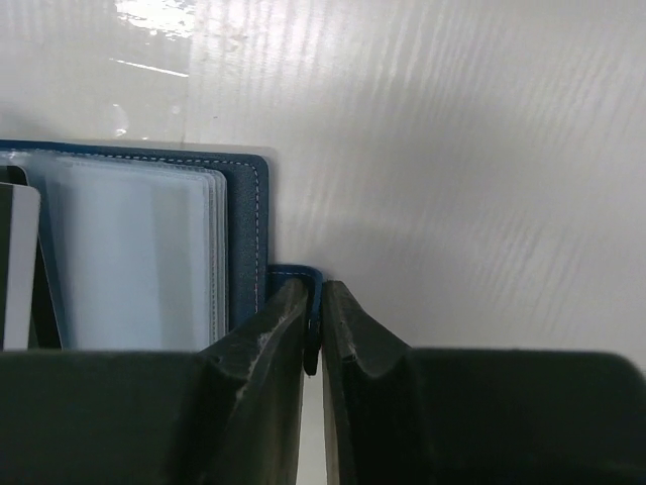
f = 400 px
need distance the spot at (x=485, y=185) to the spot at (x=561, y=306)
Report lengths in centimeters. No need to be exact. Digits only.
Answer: 6
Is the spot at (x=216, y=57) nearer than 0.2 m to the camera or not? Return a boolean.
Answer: True
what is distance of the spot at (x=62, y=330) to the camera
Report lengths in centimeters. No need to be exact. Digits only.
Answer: 15
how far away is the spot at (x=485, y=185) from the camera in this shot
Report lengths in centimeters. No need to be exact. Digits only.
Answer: 15
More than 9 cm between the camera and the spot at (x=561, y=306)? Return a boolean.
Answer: True
